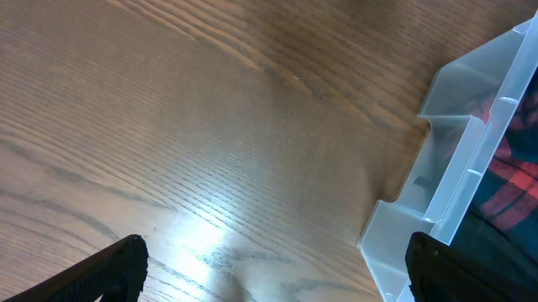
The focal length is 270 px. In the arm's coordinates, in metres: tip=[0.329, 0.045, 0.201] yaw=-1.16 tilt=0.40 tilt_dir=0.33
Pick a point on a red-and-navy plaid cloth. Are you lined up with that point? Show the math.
Red-and-navy plaid cloth: pixel (505, 200)
Spot straight below the gripper: (263, 170)
Error right in the image ≈ 0.213 m
Error up in the image ≈ -0.016 m
Image right, in the arm's axes = (cos(yaw), sin(yaw)) = (cos(-1.16), sin(-1.16)) = (0.399, -0.917)
Image up, in the arm's axes = (-sin(yaw), cos(yaw)) = (0.917, 0.399)
Move = error right × image right + error up × image up = 0.213 × (0.399, -0.917) + (-0.016) × (0.917, 0.399) = (0.070, -0.202) m
Goal = tip + move = (0.329, 0.045) + (0.070, -0.202) = (0.399, -0.157) m
Length of the move = √(0.070² + (-0.202)²) = 0.214 m
Lined up (within 0.02 m)? 0.214 ≥ 0.02, so no
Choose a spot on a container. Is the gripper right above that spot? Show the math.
Container: pixel (467, 116)
Spot straight below the gripper: (263, 170)
Error right in the image ≈ 0.159 m
Error up in the image ≈ 0.055 m
Image right, in the arm's axes = (cos(yaw), sin(yaw)) = (cos(-1.16), sin(-1.16)) = (0.399, -0.917)
Image up, in the arm's axes = (-sin(yaw), cos(yaw)) = (0.917, 0.399)
Move = error right × image right + error up × image up = 0.159 × (0.399, -0.917) + 0.055 × (0.917, 0.399) = (0.114, -0.124) m
Goal = tip + move = (0.329, 0.045) + (0.114, -0.124) = (0.443, -0.079) m
Length of the move = √(0.114² + (-0.124)²) = 0.168 m
Lined up (within 0.02 m)? 0.168 ≥ 0.02, so no
